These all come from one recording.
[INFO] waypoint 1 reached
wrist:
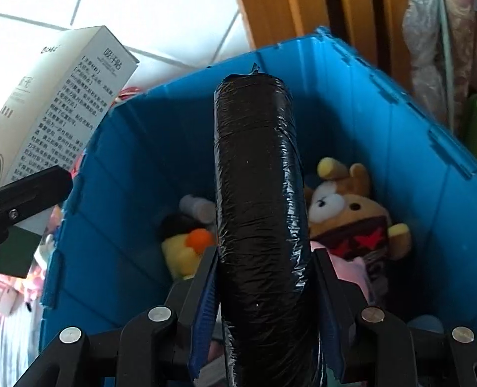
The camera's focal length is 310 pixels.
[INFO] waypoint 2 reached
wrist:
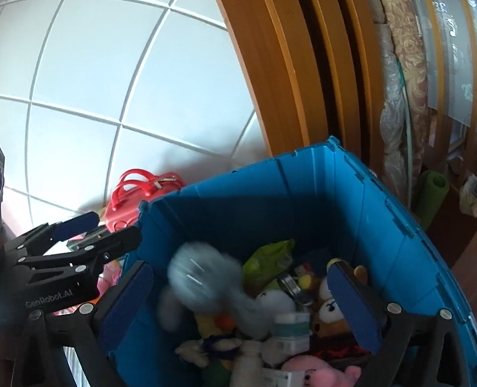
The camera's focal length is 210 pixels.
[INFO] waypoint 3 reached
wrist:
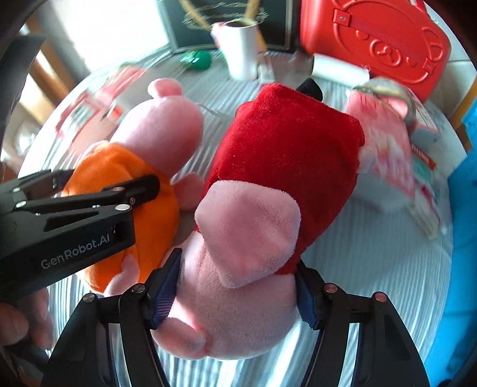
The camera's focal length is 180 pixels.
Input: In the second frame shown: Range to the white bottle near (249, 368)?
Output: 24.8 centimetres from the camera.
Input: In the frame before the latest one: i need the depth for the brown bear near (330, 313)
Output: 25.1 centimetres.
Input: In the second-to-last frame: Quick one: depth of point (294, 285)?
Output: I'd estimate 33.3 centimetres.
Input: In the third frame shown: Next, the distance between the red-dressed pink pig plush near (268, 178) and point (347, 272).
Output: 13.0 centimetres or so.
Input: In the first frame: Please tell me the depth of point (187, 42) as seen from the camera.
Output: 76.8 centimetres or so.
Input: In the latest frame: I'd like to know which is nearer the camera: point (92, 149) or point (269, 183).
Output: Going with point (269, 183).
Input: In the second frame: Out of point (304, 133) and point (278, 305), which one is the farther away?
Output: Farther: point (304, 133)
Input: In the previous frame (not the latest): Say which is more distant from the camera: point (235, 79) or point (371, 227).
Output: Point (235, 79) is the more distant one.
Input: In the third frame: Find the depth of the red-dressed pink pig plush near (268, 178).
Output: It's roughly 9.1 centimetres from the lens.
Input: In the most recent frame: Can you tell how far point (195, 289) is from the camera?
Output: Somewhere near 8.4 centimetres.
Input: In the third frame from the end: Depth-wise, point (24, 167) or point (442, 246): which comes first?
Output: point (24, 167)
